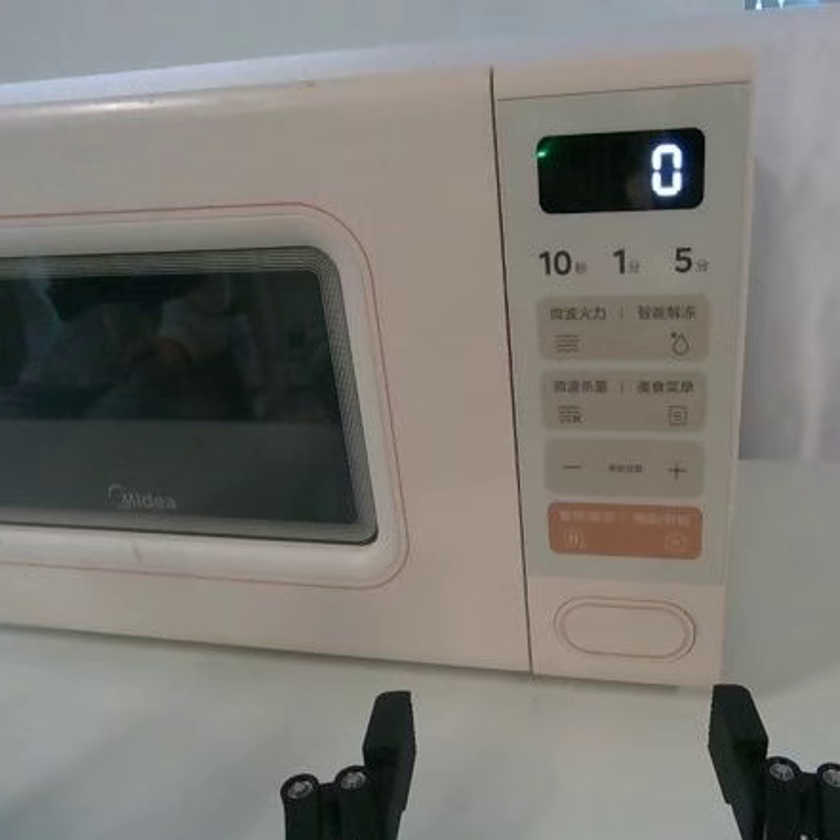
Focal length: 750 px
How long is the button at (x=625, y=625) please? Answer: approximately 2.2 inches
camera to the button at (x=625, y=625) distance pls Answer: approximately 12.1 inches
